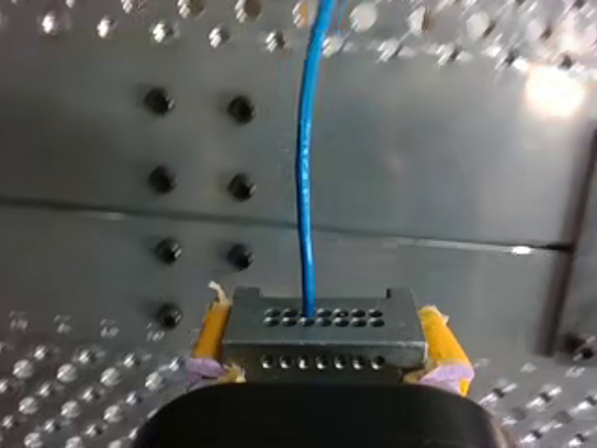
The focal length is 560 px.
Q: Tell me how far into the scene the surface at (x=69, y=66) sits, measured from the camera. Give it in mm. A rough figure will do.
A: 210 mm
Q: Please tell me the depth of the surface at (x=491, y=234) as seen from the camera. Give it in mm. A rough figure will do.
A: 217 mm
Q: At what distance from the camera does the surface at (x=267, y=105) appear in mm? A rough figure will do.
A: 208 mm
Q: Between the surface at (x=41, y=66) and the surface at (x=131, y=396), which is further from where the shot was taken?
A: the surface at (x=131, y=396)
